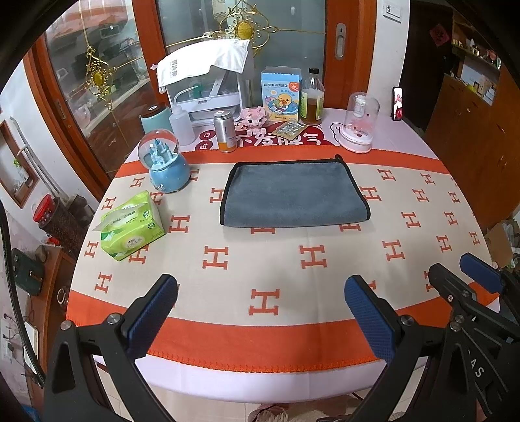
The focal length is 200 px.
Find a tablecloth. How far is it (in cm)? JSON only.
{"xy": [312, 259], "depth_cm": 33.8}
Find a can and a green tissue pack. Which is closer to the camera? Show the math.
Can: at (224, 131), depth ≈ 47.9 cm
Green tissue pack: at (132, 225), depth ≈ 33.0 cm
Depths: 33.0 < 47.9
Answer: green tissue pack
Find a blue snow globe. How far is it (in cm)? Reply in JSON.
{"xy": [163, 162], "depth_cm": 40.2}
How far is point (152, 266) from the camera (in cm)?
34.6
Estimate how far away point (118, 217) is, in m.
0.333
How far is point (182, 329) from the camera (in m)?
0.276
